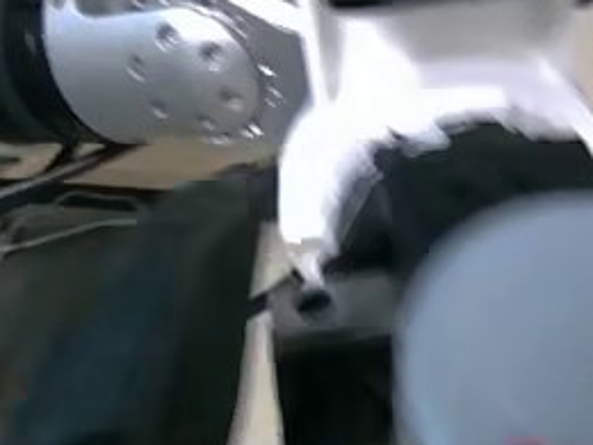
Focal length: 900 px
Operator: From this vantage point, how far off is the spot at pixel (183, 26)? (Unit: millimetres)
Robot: 217mm
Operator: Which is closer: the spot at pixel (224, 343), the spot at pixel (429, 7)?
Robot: the spot at pixel (224, 343)
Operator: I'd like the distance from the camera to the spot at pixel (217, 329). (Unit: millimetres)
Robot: 104mm
